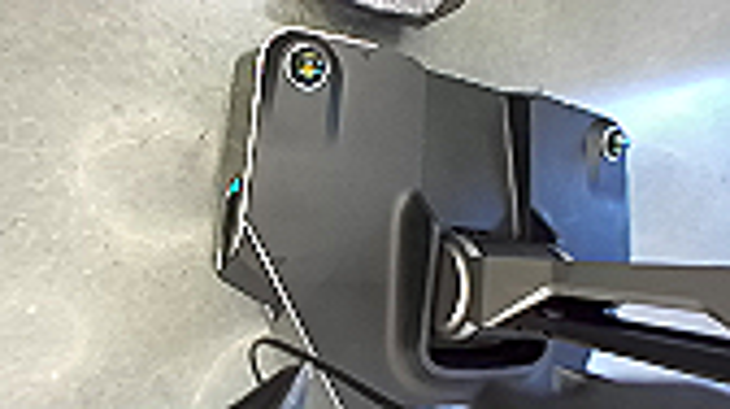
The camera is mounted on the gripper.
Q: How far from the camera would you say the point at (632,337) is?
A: Maybe 312 millimetres.
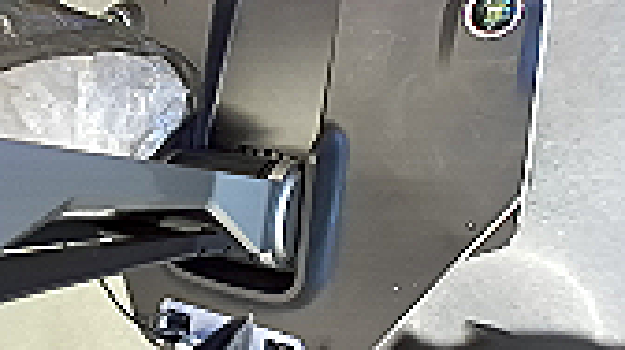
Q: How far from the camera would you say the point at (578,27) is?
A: Maybe 554 millimetres.
